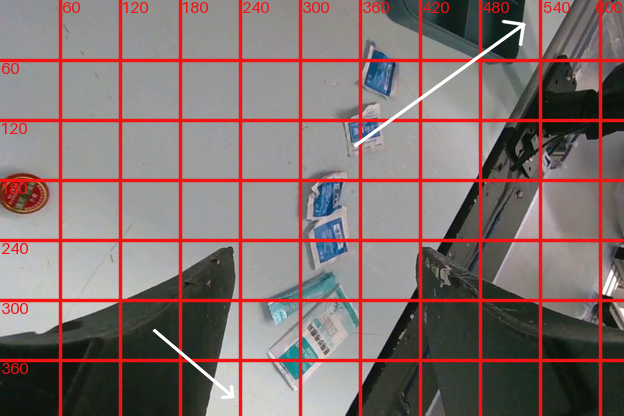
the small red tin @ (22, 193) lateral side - Left
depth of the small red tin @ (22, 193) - 233 mm
